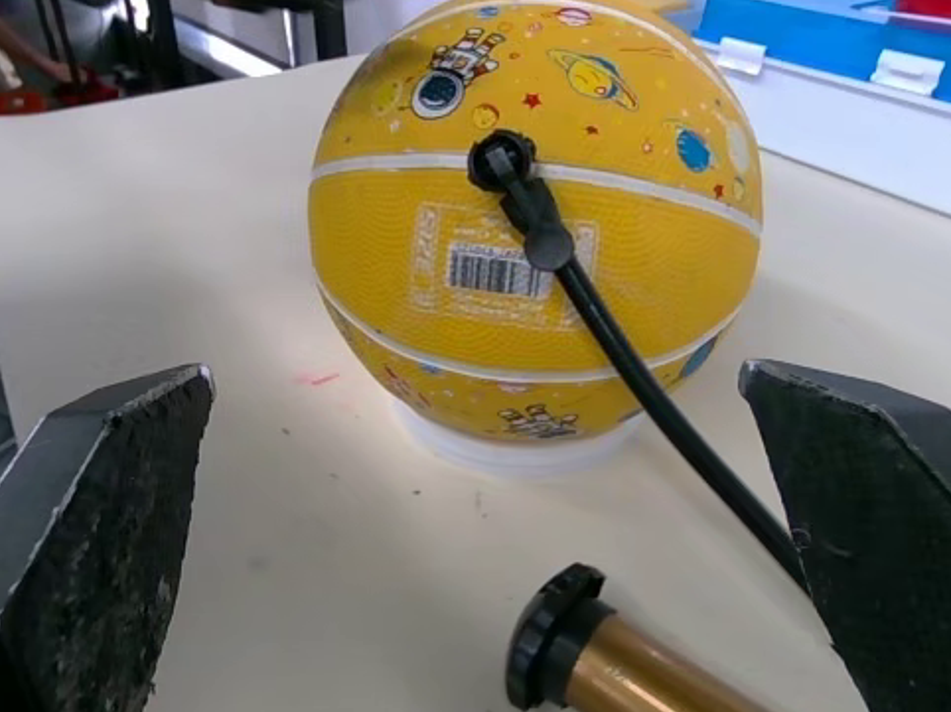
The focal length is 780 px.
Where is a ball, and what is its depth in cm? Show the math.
Pixel: (474, 336)
Edge pixels: (310, 214), (760, 214)
Apparent size = 760 - 310 = 450 px
Actual size ≈ 14.9 cm
Distance from the camera = focal length * actual size / apparent size = 780 * 14.9 / 450 = 25.8 cm
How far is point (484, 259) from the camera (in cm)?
22.9
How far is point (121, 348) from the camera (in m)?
0.379
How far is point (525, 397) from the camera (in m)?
0.249
